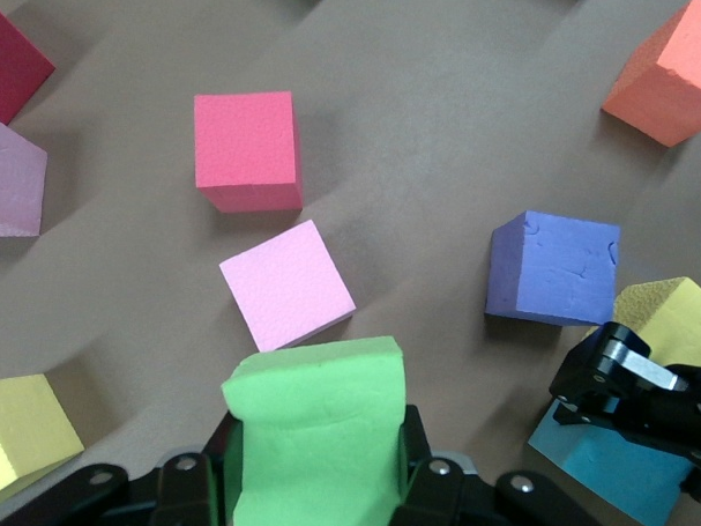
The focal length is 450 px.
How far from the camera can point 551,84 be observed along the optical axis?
351 millimetres

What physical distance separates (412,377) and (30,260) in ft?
0.930

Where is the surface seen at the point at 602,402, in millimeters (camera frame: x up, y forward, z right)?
(-73, 231, 132)

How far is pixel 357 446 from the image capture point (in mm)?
136

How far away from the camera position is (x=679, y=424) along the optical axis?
193 mm

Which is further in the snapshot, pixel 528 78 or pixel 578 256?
pixel 528 78

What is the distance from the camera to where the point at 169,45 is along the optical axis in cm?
34.7

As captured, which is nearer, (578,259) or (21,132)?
(578,259)

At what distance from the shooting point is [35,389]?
0.946 feet

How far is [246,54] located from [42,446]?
11.89 inches

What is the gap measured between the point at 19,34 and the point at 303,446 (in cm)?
33.9

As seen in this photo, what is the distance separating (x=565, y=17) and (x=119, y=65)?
35.4cm

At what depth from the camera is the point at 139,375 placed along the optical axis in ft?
1.007

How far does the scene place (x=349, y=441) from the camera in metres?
0.136

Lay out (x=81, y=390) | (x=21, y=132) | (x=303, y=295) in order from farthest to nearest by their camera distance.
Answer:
(x=21, y=132) → (x=81, y=390) → (x=303, y=295)

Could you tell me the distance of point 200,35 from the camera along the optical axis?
0.349 meters

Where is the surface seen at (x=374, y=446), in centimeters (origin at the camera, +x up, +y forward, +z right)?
(-5.7, 13.6, 0.7)

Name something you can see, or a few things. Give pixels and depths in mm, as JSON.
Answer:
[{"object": "green block", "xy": [314, 435], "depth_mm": 136}]
